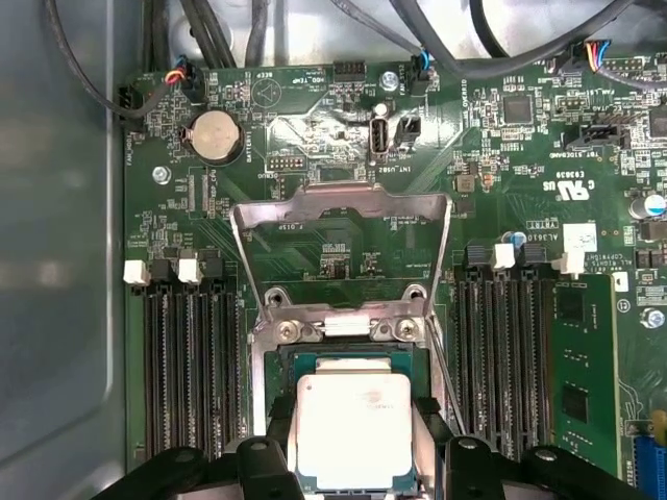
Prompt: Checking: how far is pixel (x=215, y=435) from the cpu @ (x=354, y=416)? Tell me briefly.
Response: The distance separating pixel (x=215, y=435) and the cpu @ (x=354, y=416) is roughly 5.8 centimeters.

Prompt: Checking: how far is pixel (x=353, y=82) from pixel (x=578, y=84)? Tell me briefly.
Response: The distance separating pixel (x=353, y=82) and pixel (x=578, y=84) is roughly 9.2 centimeters.

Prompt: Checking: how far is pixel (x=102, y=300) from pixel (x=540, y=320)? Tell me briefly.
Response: The distance separating pixel (x=102, y=300) and pixel (x=540, y=320) is roughly 16.9 centimeters.

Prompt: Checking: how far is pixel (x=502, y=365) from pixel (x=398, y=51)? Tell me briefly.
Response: The distance separating pixel (x=502, y=365) and pixel (x=398, y=51) is roughly 14.0 centimeters.

